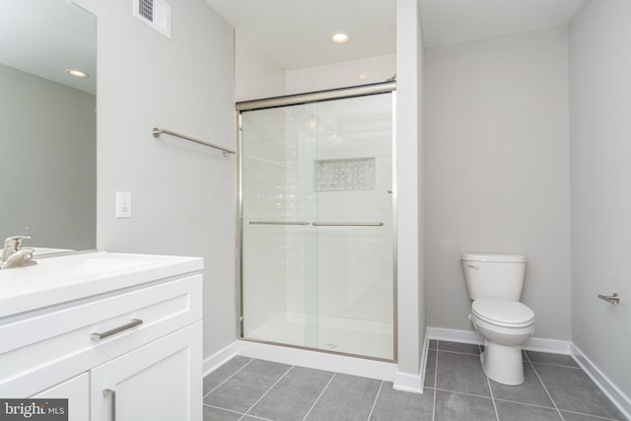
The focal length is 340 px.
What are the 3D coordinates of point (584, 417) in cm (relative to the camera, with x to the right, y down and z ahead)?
(137, 105, 171)

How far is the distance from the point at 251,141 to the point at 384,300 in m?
1.56

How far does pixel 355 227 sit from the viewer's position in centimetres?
251

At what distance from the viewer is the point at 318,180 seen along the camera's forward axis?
2.55m

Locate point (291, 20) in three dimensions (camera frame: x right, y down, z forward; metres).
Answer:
(-0.17, -1.36, 2.41)

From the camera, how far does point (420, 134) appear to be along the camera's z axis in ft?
7.41

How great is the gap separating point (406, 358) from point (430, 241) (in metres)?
1.14

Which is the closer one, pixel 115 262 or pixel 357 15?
pixel 115 262

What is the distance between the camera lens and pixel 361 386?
202 cm

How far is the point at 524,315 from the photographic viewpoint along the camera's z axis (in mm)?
2045

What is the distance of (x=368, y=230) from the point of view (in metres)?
2.47

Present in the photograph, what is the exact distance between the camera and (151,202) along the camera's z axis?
1801 millimetres

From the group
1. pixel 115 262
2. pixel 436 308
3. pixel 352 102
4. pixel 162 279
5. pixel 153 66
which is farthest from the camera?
pixel 436 308

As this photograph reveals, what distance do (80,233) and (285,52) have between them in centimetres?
219

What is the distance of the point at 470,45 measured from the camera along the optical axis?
274 centimetres

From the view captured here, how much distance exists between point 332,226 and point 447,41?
1.79m

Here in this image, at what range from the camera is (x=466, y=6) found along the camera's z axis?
229 cm

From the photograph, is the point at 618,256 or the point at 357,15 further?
the point at 357,15

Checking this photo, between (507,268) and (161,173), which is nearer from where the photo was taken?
(161,173)

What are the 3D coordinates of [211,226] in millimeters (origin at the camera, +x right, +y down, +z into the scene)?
(-703, 107, 2275)

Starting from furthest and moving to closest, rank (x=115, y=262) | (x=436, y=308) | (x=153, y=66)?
(x=436, y=308), (x=153, y=66), (x=115, y=262)

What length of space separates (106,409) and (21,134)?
107cm

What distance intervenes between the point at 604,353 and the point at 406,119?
180cm
